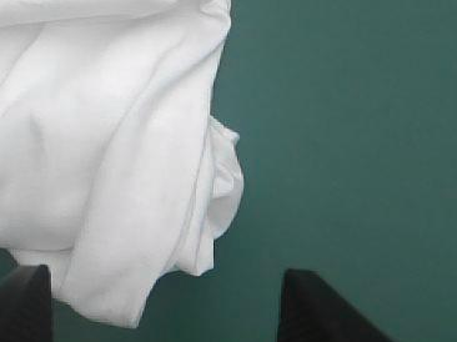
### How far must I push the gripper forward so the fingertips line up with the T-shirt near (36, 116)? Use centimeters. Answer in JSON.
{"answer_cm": 13}

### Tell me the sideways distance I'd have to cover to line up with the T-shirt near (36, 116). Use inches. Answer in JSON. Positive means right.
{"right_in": -2}

